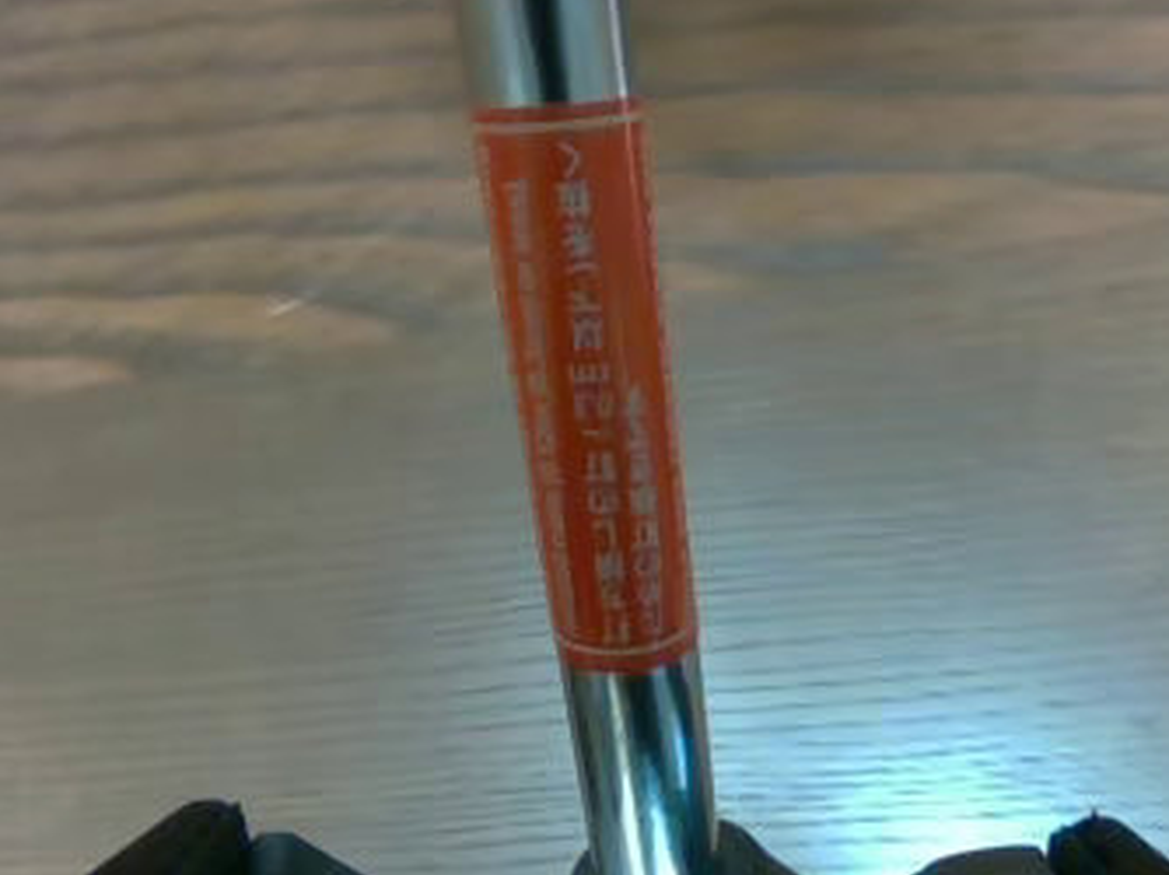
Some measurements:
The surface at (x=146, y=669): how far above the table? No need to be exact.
0.00 meters

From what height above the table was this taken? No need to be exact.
0.23 meters

